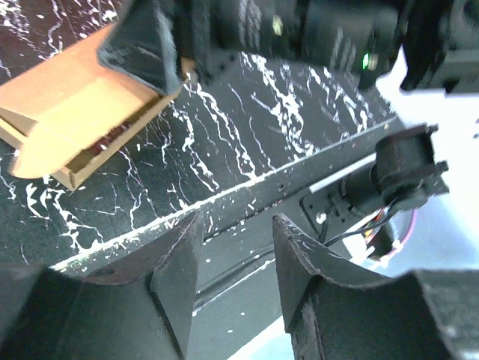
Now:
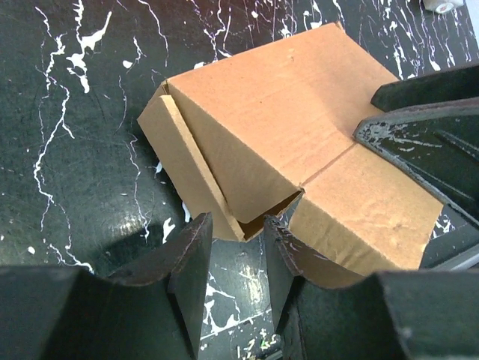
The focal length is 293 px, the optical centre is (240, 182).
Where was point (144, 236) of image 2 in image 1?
[11, 198]
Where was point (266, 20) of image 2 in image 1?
hidden
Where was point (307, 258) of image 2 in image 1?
on the gripper
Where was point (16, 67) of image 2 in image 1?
out of view
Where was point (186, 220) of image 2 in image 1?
[45, 183]
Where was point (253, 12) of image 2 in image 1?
[81, 34]
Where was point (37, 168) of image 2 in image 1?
out of view
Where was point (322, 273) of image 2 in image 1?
on the gripper
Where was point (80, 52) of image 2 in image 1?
out of view
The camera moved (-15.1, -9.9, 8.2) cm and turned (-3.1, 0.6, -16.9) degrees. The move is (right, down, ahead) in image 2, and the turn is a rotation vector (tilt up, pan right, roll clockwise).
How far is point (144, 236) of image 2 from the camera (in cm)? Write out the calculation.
Match in image 1: (11, 198)
Lens distortion: small
Without the rotation = (11, 198) rotated by (3.1, -0.6, 16.9) degrees = (13, 114)
Disparity in x = 13 - 144 = -131 px
Pixels from centre = 13 - 240 = -227 px
Depth = (focal length * move right - pixels from centre * move ahead) / disparity = (293 * (-15.1) - (-227) * 8.2) / (-131) = (-4424.3 - (-1861.4)) / (-131) = -2562.9 / (-131) = 19.6 cm
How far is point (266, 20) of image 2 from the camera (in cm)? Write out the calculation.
Match in image 1: hidden, so can't triangulate
Depth ≈ 27.7 cm
